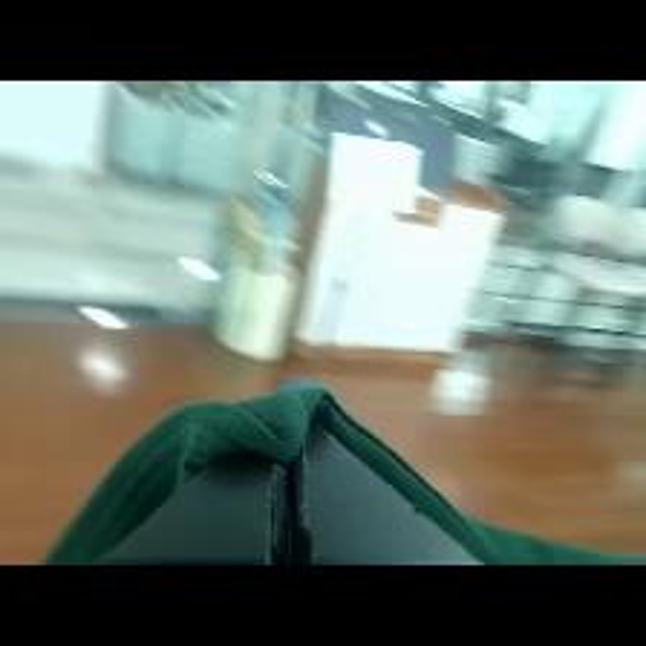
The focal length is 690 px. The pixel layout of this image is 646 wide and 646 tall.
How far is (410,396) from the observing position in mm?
1563

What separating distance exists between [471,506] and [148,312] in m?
0.810

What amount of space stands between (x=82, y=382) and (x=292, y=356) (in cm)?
49.6

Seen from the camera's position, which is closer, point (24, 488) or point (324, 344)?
point (24, 488)

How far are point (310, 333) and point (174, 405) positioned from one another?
0.426m

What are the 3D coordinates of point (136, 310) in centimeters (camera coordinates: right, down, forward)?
(-36.9, -5.4, 155.7)

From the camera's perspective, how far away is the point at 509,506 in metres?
1.265

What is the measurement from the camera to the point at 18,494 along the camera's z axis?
3.315 ft

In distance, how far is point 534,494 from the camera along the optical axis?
1.319 m

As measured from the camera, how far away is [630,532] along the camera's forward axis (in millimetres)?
1275

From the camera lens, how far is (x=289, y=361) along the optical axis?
1.576 metres

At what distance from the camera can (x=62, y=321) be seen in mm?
1498

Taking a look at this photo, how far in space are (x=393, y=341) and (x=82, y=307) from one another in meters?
0.735

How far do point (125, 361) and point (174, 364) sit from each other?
10.0 cm

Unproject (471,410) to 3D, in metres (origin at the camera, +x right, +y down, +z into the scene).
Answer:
(0.385, 0.174, 1.565)

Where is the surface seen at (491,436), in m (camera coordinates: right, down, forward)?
(0.407, 0.220, 1.482)

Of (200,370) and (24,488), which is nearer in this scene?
(24,488)

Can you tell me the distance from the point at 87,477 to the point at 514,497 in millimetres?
766

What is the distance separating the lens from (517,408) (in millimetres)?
1629

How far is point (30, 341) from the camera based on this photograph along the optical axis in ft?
4.579

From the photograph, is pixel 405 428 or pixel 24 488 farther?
pixel 405 428
